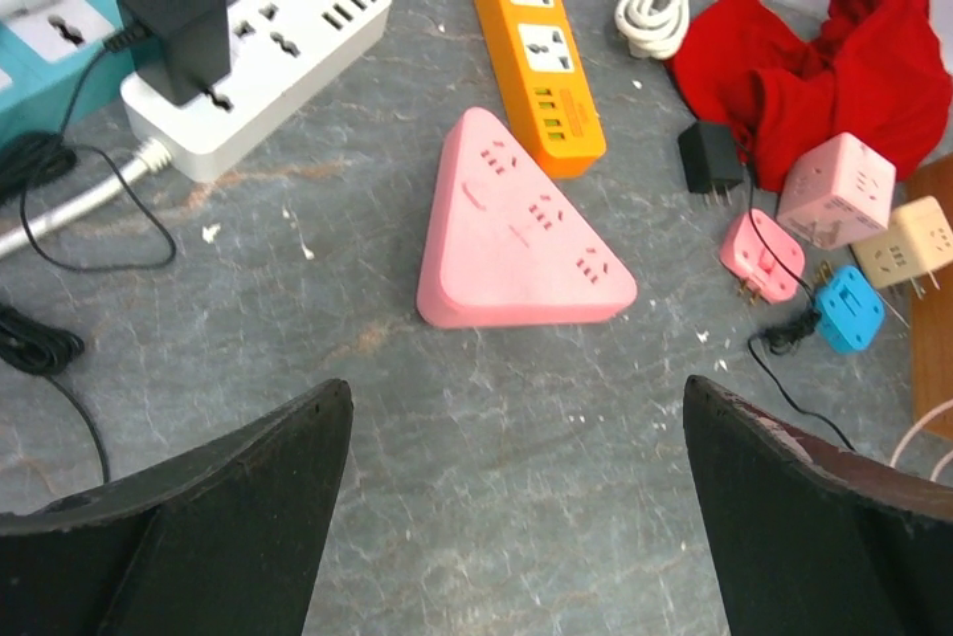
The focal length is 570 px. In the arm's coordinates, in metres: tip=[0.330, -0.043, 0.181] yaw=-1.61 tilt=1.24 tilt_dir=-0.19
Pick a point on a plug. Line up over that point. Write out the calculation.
Plug: pixel (184, 62)
Spot straight below the gripper: (388, 453)
Gap right in the image ≈ -0.112 m
Gap up in the image ≈ 0.156 m
Image right, in the arm's axes = (cos(yaw), sin(yaw)) = (cos(-1.61), sin(-1.61)) = (-0.039, -0.999)
Image up, in the arm's axes = (-sin(yaw), cos(yaw)) = (0.999, -0.039)
Move = gap right × image right + gap up × image up = -0.112 × (-0.039, -0.999) + 0.156 × (0.999, -0.039) = (0.160, 0.106) m
Goal = tip + move = (0.330, -0.043) + (0.160, 0.106) = (0.490, 0.063) m
Distance to move = √(0.160² + 0.106²) = 0.192 m
Lined up before moving (within 0.02 m)? 0.192 ≥ 0.02, so no
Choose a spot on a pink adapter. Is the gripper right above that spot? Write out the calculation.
Pink adapter: pixel (519, 268)
Spot straight below the gripper: (388, 453)
Gap right in the image ≈ 0.055 m
Gap up in the image ≈ 0.096 m
Image right, in the arm's axes = (cos(yaw), sin(yaw)) = (cos(-1.61), sin(-1.61)) = (-0.039, -0.999)
Image up, in the arm's axes = (-sin(yaw), cos(yaw)) = (0.999, -0.039)
Move = gap right × image right + gap up × image up = 0.055 × (-0.039, -0.999) + 0.096 × (0.999, -0.039) = (0.094, -0.059) m
Goal = tip + move = (0.330, -0.043) + (0.094, -0.059) = (0.424, -0.102) m
Distance to move = √(0.094² + (-0.059)²) = 0.111 m
Lined up (within 0.02 m)? 0.111 ≥ 0.02, so no
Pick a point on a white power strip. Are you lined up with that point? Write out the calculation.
White power strip: pixel (301, 39)
Spot straight below the gripper: (388, 453)
Gap right in the image ≈ -0.069 m
Gap up in the image ≈ 0.210 m
Image right, in the arm's axes = (cos(yaw), sin(yaw)) = (cos(-1.61), sin(-1.61)) = (-0.039, -0.999)
Image up, in the arm's axes = (-sin(yaw), cos(yaw)) = (0.999, -0.039)
Move = gap right × image right + gap up × image up = -0.069 × (-0.039, -0.999) + 0.210 × (0.999, -0.039) = (0.212, 0.061) m
Goal = tip + move = (0.330, -0.043) + (0.212, 0.061) = (0.542, 0.018) m
Distance to move = √(0.212² + 0.061²) = 0.221 m
Lined up (within 0.02 m)? 0.221 ≥ 0.02, so no
